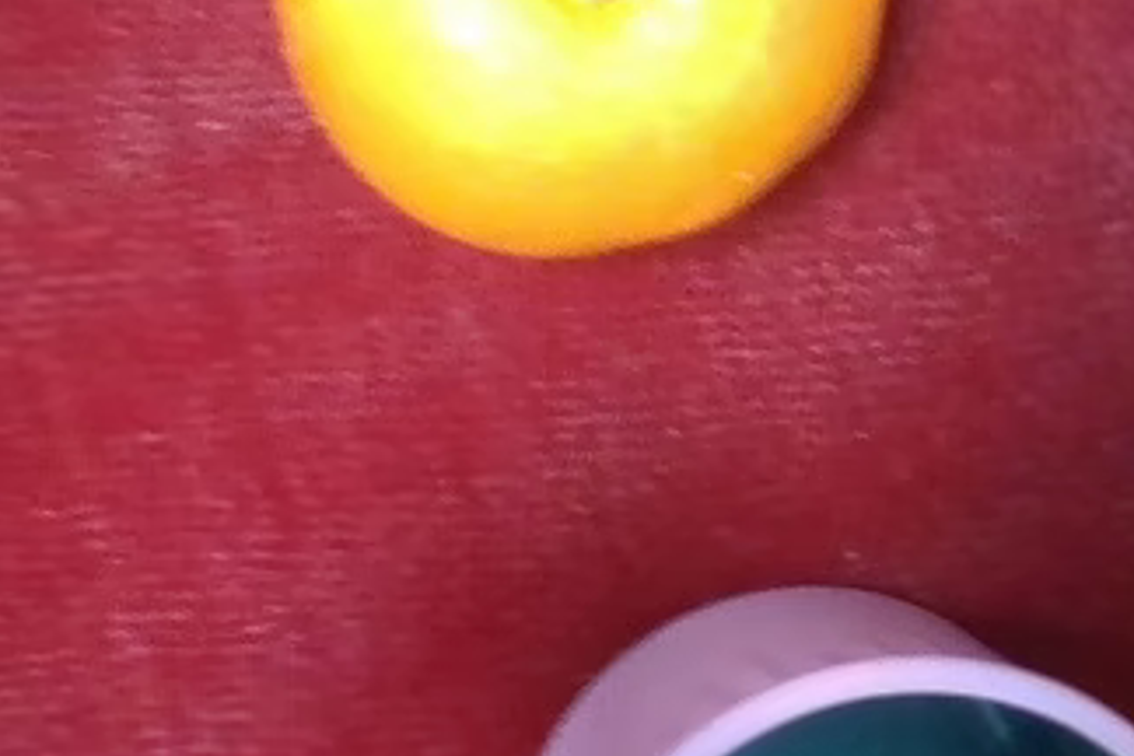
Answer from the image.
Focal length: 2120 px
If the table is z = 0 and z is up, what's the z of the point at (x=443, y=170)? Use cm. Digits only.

4.5

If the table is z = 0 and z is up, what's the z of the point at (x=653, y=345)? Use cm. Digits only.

0.0

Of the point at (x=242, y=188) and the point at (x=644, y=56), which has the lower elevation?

point at (x=242, y=188)

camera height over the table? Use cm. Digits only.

29.2

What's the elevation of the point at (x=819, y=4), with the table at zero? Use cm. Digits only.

5.0

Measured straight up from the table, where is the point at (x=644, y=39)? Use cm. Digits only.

5.5

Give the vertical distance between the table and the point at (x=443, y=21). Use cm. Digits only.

5.2

